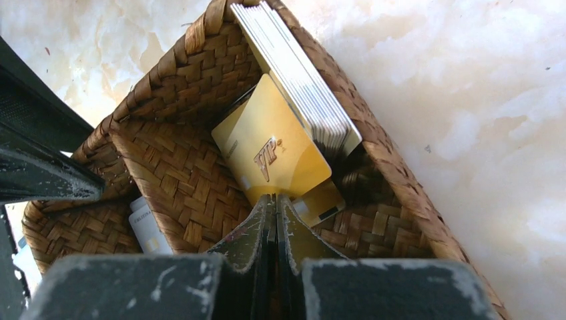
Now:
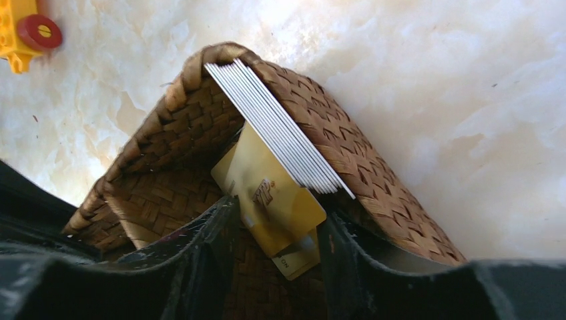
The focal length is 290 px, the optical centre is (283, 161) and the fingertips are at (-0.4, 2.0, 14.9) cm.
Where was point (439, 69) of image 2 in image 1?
[494, 46]
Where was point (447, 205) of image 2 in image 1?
[478, 183]
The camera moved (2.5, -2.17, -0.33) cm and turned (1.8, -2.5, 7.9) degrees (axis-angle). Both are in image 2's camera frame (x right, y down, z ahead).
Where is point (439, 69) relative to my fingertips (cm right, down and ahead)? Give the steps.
Same point in image 1: (494, 46)
Lens distortion: small
With the camera's turn undone = (494, 46) rotated by (-1.8, 2.5, -7.9) degrees = (493, 24)
Shift in x = 493 - 439 = 54 px
Pixels from centre = 493 - 283 = 210 px
Depth = (focal length * move right - pixels from centre * move ahead) / shift = (290 * 2.5 - 210 * (-0.33)) / 54 = (725 - (-69.3)) / 54 = 794.3 / 54 = 14.7 cm
Right of the camera ~ 8.0 cm
Down from the camera ~ -4.8 cm
From the fingertips = (right, down, depth) - fingertips = (8.0, -4.8, 14.7) - (-0.4, 2.0, 14.9) = (8.4, -6.8, -0.2) cm
Between the fingers? no
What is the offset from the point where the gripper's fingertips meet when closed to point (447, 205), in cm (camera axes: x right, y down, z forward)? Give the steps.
Same point in image 1: (478, 183)
Lens distortion: small
With the camera's turn undone = (478, 183) rotated by (-1.8, 2.5, -7.9) degrees = (499, 164)
Shift in x = 499 - 447 = 52 px
Pixels from centre = 499 - 283 = 216 px
Depth = (focal length * move right - pixels from centre * move ahead) / shift = (290 * 2.5 - 216 * (-0.33)) / 52 = (725 - (-71.28)) / 52 = 796.28 / 52 = 15.3 cm
Right of the camera = (x - centre x) * depth / focal length = (447 - 283) * 15.3 / 290 = 8.7 cm
Down from the camera = (y - centre y) * depth / focal length = (205 - 161) * 15.3 / 290 = 2.3 cm
From the fingertips = (right, down, depth) - fingertips = (8.7, 2.3, 15.3) - (-0.4, 2.0, 14.9) = (9.1, 0.3, 0.4) cm
Between the fingers? no
